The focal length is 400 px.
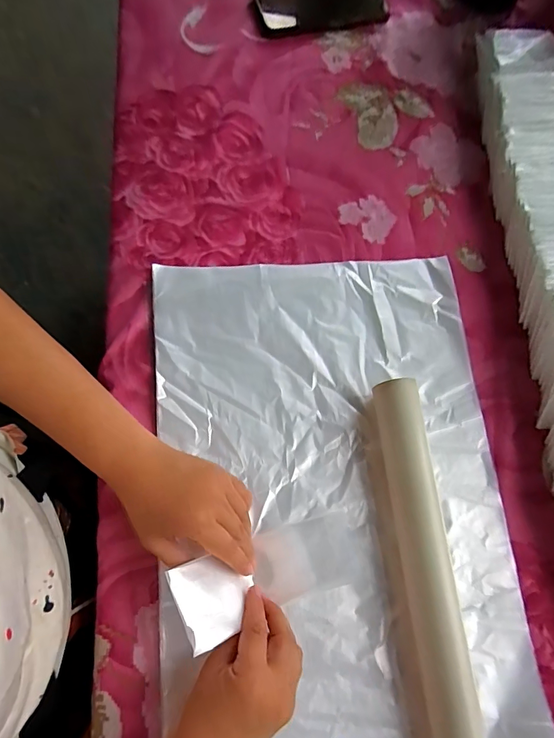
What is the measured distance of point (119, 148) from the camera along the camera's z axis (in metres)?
0.50

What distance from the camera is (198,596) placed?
10.52 inches

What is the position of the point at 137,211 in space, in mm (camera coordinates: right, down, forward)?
(-152, -161, 464)

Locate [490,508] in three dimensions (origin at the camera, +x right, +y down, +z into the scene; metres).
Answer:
(0.191, 0.130, 0.354)

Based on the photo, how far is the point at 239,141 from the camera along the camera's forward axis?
50.5cm

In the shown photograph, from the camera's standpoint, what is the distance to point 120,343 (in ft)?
1.32

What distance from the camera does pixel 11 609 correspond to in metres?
0.20

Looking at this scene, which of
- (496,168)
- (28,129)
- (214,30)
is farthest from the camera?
(28,129)

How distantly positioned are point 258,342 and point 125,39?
1.524ft

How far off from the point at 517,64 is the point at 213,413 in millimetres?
513

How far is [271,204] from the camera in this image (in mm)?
481

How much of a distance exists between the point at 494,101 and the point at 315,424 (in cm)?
41.8

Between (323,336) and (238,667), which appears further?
(323,336)

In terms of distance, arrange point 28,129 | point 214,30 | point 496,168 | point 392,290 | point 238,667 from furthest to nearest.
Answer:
point 28,129, point 214,30, point 496,168, point 392,290, point 238,667

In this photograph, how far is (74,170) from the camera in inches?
54.86

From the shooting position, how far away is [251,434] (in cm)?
36.9

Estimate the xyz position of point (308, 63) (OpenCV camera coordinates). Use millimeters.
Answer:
(33, -345, 556)

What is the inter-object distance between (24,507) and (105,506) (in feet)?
0.29

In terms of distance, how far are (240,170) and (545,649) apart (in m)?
0.55

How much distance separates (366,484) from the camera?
355mm

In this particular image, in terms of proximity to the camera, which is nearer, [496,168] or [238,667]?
[238,667]

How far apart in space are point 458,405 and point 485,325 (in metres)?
0.10

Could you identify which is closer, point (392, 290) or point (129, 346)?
point (129, 346)
